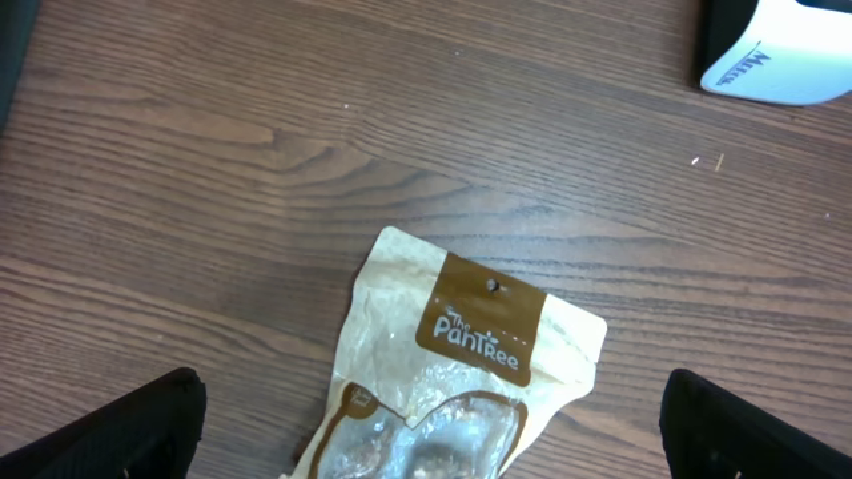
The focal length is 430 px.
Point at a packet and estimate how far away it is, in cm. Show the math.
Pixel: (466, 358)
Endpoints: (337, 351), (547, 422)
Size in the image = sqrt((547 - 337)**2 + (422 - 351)**2) = 222 px
True size ~ 13.9 cm
Depth = focal length * true size / size in the image = 430 * 13.9 / 222 = 26.9 cm
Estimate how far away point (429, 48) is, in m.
0.29
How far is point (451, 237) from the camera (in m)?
0.28
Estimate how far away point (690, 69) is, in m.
0.30
